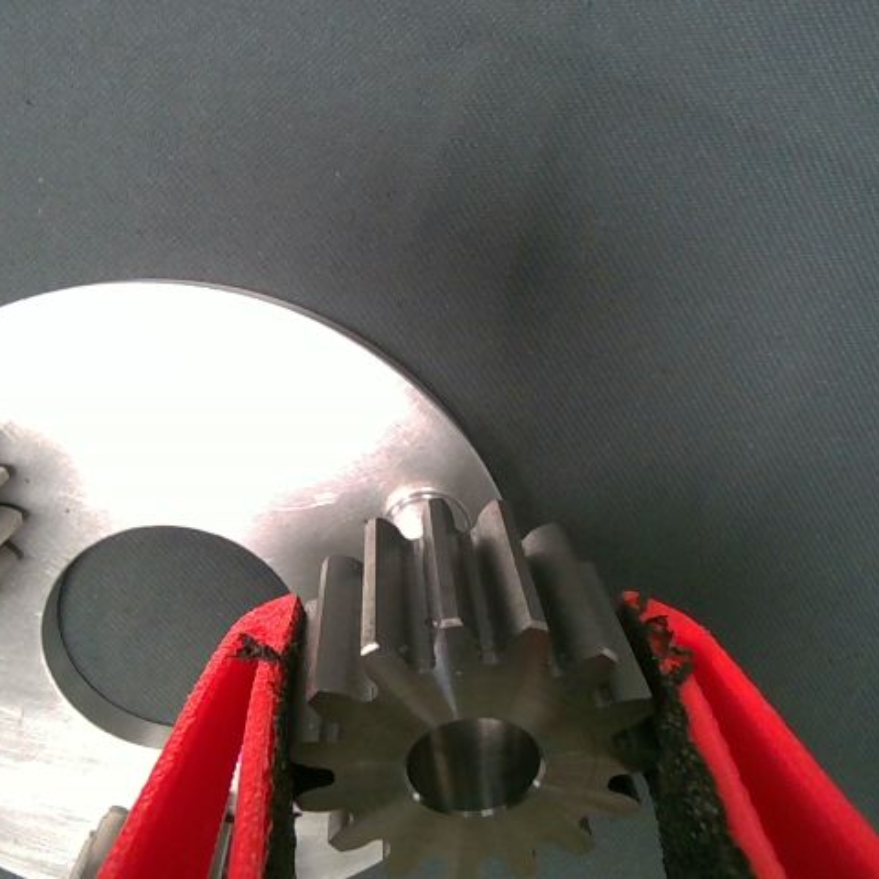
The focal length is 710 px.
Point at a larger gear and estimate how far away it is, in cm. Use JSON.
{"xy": [473, 682], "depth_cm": 7.4}
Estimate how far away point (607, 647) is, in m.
0.075
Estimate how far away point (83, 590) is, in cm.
14.2
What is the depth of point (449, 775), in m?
0.083
